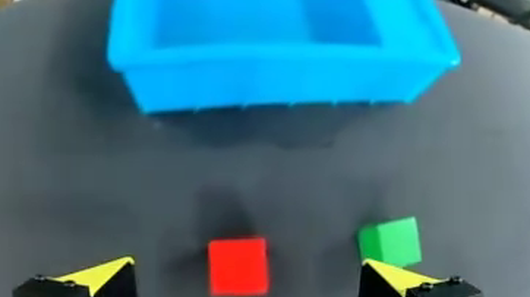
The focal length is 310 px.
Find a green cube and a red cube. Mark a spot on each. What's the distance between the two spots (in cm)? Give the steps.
Green cube: pixel (391, 242), depth ≈ 17.0 cm
Red cube: pixel (237, 267), depth ≈ 15.7 cm
Gap across the image ≈ 9.4 cm
Depth gap = 17.0 − 15.7 = 1.3 cm
Total distance = √(gap across the image² + depth gap²) = √(9.4² + 1.3²) = 9.5 cm
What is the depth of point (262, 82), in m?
0.191
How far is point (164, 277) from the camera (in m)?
0.177
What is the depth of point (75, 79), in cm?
21.7
